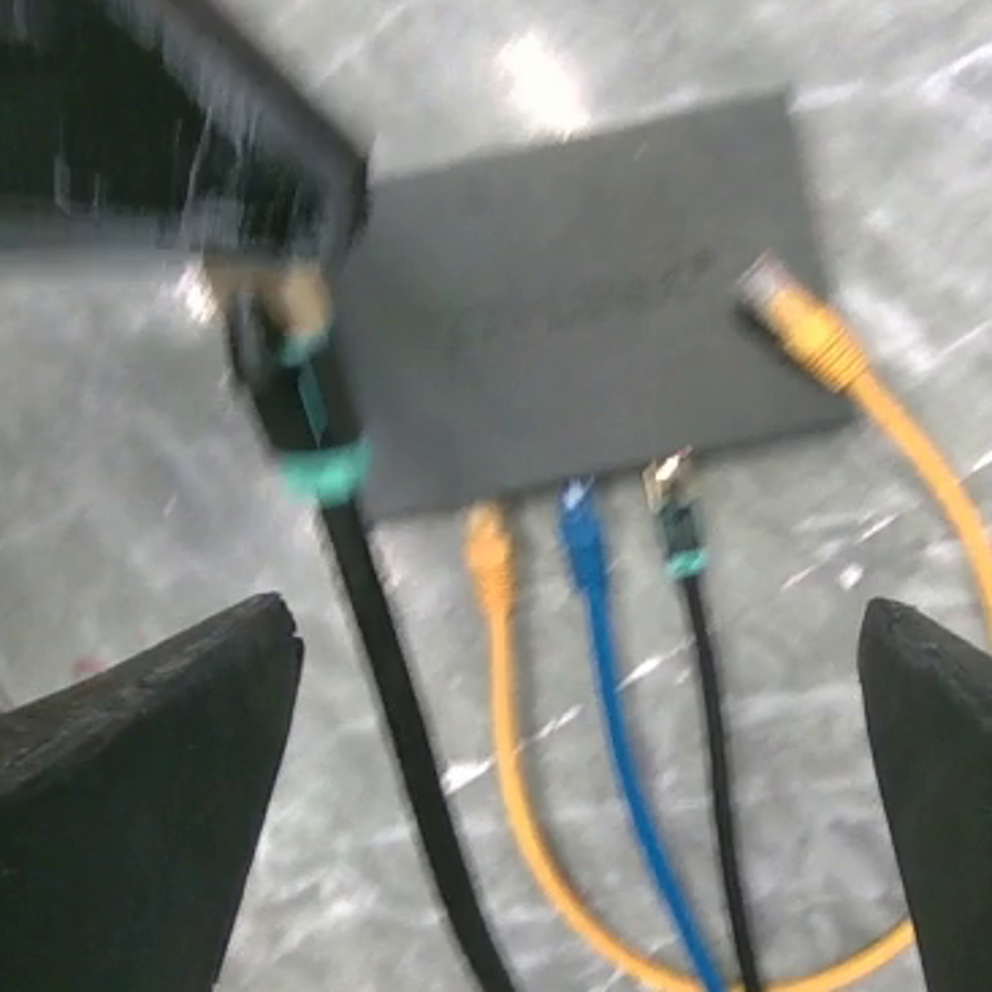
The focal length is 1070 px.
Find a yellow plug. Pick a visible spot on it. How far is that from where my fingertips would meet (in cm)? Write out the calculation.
Where the fingertips would meet: at (572, 626), depth ≈ 14.9 cm
Yellow plug: at (803, 323), depth ≈ 29.1 cm
Ahead = object depth - fingertip depth = 29.1 - 14.9 = 14.2 cm
Right of the fingertips ≈ 5.8 cm
Down from the fingertips ≈ -6.5 cm
Distance = √(ahead² + right² + down²) = √(14.2² + 5.8² + (-6.5)²) = 16.7 cm
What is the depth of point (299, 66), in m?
0.342
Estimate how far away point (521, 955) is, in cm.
33.6
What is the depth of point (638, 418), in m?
0.311
